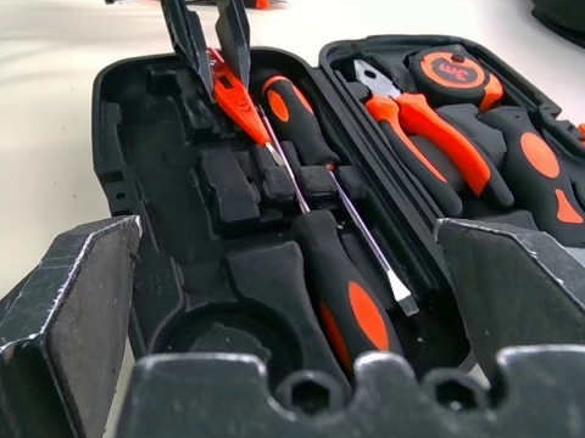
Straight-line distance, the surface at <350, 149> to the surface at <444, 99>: 9.6 cm.
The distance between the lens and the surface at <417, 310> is 22.1 cm.
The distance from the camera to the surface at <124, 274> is 9.1 cm.
